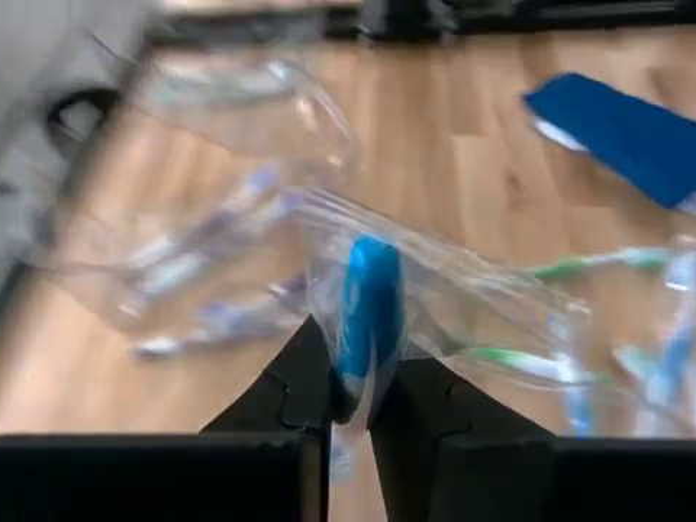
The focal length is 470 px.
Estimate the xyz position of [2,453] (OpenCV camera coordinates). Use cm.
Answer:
(-2.5, 1.4, 3.2)

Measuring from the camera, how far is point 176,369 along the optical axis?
1.199 ft

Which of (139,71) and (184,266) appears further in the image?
(139,71)

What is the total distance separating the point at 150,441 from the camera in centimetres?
3.6

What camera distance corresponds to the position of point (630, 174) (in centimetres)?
43.3

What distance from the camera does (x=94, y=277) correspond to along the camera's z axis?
1.393 feet

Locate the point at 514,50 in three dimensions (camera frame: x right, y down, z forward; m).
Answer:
(0.207, -0.266, 0.611)

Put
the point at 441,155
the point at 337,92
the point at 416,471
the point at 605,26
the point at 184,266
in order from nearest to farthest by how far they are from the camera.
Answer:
the point at 416,471 → the point at 184,266 → the point at 441,155 → the point at 337,92 → the point at 605,26

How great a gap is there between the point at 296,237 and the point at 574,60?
0.417 metres

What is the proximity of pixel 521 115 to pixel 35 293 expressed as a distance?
0.534m

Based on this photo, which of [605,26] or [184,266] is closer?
[184,266]

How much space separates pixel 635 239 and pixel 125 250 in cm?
46.6

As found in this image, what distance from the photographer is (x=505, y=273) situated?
41.2 centimetres

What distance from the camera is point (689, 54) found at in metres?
0.585

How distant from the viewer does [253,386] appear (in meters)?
0.071

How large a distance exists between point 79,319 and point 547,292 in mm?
403

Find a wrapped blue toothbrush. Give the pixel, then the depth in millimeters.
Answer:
(369, 313), 80 millimeters

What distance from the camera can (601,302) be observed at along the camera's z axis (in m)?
0.391
